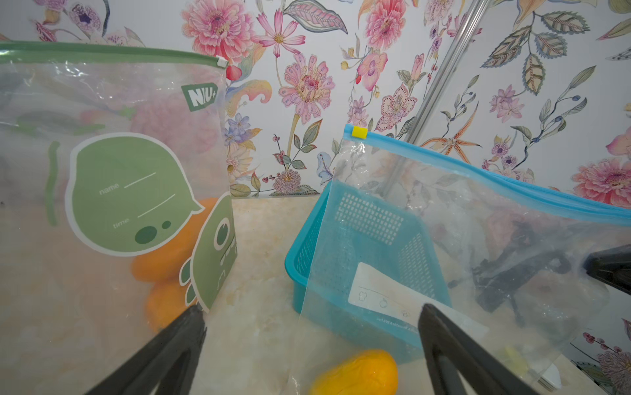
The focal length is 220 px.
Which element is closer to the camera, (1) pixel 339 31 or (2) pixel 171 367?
(2) pixel 171 367

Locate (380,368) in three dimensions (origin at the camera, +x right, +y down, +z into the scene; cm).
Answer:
(7.7, 18.6, 25.0)

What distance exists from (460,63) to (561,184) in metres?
0.439

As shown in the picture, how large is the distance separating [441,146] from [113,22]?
882mm

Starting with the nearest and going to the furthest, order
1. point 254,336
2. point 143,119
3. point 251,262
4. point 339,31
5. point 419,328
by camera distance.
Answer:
point 419,328, point 143,119, point 254,336, point 251,262, point 339,31

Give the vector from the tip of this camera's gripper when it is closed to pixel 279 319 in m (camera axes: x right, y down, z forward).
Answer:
(-0.053, 0.139, 0.257)

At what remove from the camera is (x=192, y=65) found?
0.241 m

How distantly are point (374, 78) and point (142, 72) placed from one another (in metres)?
0.590

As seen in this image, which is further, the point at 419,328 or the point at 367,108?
the point at 367,108

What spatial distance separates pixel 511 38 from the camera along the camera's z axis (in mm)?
618

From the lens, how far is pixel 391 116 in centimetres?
75.5

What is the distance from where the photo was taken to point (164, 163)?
21.3 cm

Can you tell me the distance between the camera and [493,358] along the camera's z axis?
0.067 m

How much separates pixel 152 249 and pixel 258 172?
1.366ft

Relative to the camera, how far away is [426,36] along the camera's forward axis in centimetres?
65.0

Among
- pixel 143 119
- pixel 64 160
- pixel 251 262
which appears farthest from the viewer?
pixel 251 262

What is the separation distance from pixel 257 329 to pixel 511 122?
31.53 inches

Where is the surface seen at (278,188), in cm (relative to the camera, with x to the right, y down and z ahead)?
(-10.2, -1.2, 66.9)

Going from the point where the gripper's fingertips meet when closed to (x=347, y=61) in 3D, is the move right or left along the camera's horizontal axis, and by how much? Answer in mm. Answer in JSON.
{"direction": "right", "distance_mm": 89}

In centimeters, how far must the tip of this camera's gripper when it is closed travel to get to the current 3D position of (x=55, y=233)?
17.0

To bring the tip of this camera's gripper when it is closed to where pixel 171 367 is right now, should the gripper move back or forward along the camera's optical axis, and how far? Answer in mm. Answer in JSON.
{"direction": "back", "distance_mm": 20}

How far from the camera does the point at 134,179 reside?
0.180m

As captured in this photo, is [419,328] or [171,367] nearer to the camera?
[171,367]

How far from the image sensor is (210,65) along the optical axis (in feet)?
0.883

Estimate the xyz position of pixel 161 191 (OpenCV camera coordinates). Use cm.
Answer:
(-13.9, -0.1, 20.4)

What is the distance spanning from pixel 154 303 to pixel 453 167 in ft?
1.161

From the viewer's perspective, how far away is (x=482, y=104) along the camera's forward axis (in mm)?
679
